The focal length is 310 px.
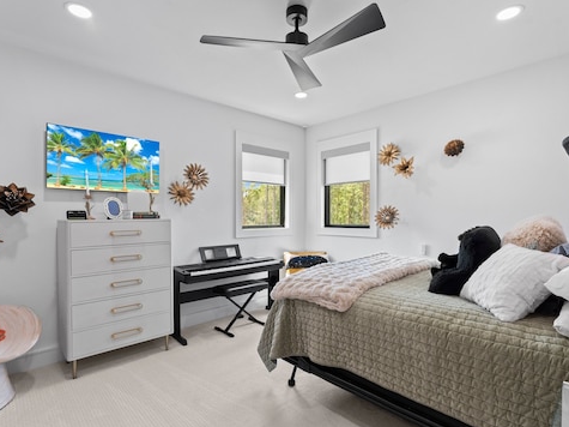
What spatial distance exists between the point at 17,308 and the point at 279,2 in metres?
2.86

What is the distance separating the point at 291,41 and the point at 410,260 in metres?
1.95

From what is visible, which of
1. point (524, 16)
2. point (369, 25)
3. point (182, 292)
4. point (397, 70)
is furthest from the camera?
point (182, 292)

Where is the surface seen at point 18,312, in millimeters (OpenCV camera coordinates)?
(-1984, 739, 2411)

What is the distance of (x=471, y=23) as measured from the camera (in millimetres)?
2170

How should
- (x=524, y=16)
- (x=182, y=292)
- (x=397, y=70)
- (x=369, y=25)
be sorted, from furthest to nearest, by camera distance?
(x=182, y=292), (x=397, y=70), (x=524, y=16), (x=369, y=25)

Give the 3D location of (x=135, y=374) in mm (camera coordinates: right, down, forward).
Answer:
(-1160, 1263, 2496)

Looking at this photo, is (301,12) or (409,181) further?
(409,181)

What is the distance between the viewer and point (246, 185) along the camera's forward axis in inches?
166

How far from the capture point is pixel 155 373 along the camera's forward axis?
251 cm

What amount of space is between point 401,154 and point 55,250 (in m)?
3.63

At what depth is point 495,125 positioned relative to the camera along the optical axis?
2.99 meters

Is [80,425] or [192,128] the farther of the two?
[192,128]

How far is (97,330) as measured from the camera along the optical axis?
258 cm

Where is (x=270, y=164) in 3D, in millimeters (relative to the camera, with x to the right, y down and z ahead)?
(-195, -688, 4473)

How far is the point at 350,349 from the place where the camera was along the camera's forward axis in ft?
5.75

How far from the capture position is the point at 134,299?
9.09 feet

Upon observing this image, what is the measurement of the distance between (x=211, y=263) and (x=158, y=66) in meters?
2.05

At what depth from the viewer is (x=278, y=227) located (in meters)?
4.55

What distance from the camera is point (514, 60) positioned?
107 inches

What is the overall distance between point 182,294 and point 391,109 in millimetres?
3194

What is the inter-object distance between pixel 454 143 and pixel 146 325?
11.3 feet

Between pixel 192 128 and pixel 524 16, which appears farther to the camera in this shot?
pixel 192 128
